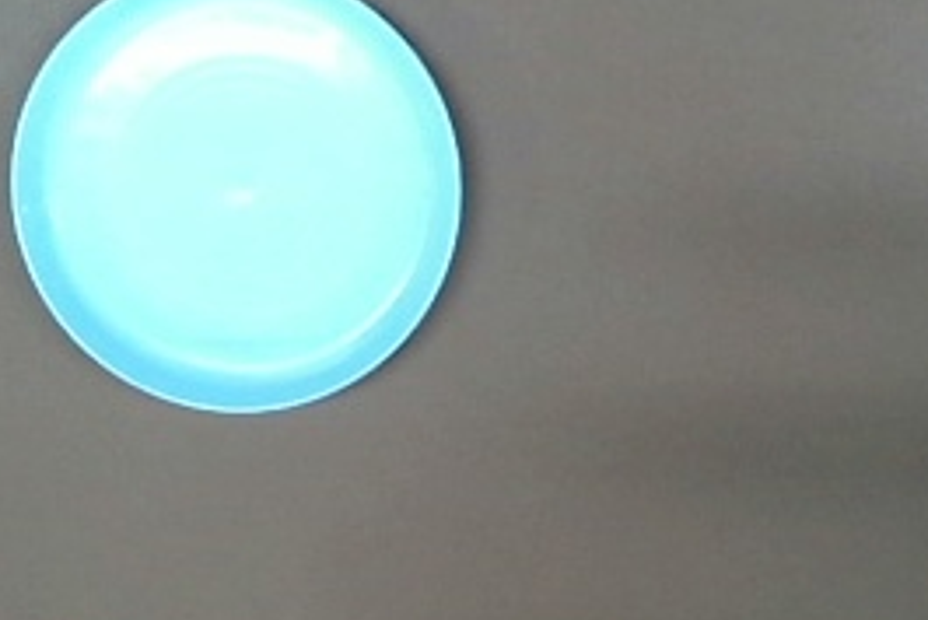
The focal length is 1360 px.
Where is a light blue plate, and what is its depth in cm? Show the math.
Position in the image: (239, 159)
Edges: (12, 187), (460, 187)
Size in the image = 460 - 12 = 448 px
Physical size ≈ 18.5 cm
Depth = focal length × physical size / size in the image = 1360 × 18.5 / 448 = 56.2 cm
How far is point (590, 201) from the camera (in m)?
0.58
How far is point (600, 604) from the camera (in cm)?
60.0
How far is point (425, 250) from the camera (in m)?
0.56
